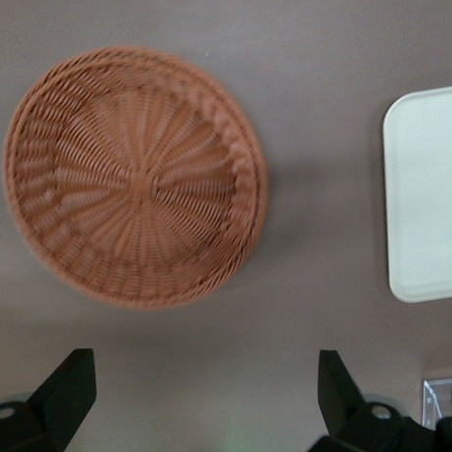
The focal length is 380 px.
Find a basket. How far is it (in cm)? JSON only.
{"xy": [135, 178], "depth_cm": 45.8}
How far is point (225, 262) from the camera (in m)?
0.452
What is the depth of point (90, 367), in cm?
14.4
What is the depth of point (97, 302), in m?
0.529
